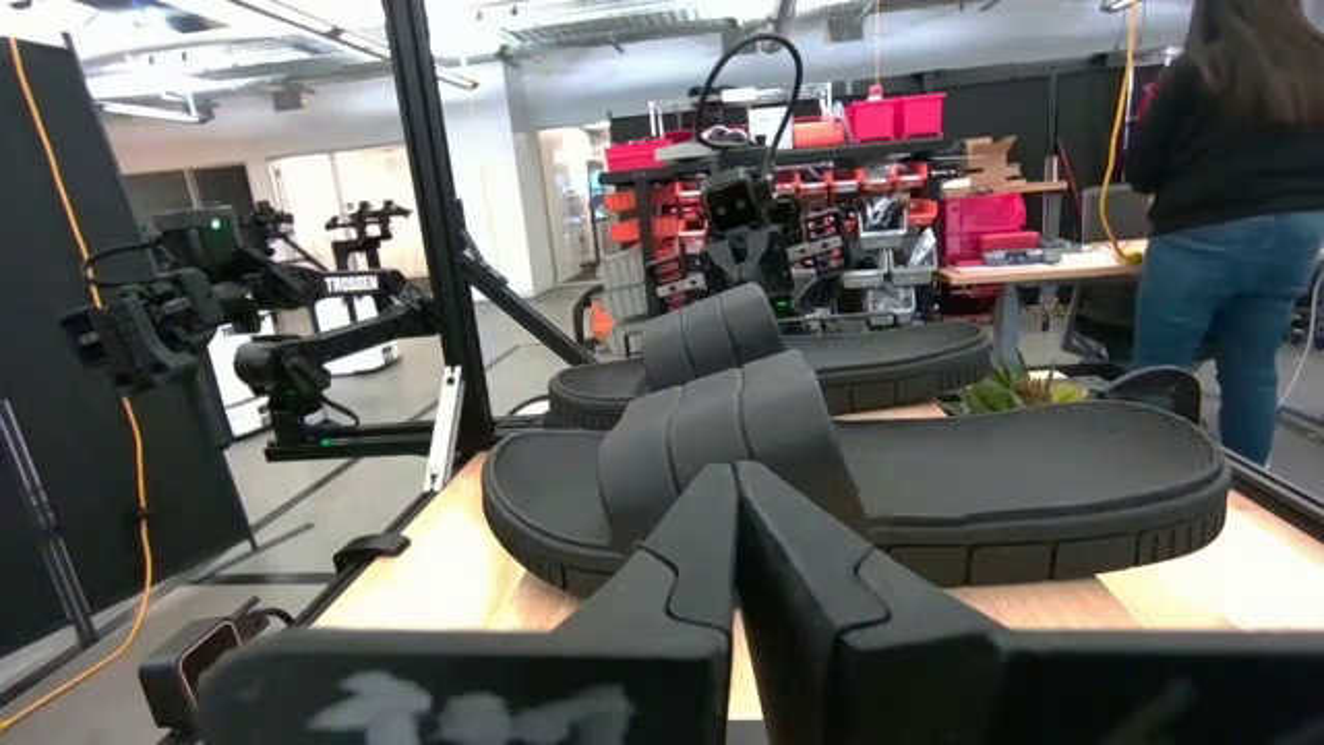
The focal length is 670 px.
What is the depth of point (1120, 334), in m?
2.445
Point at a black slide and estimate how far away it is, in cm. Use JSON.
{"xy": [1056, 493], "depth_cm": 24.1}
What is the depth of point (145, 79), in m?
4.588
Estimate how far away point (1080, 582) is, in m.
0.235
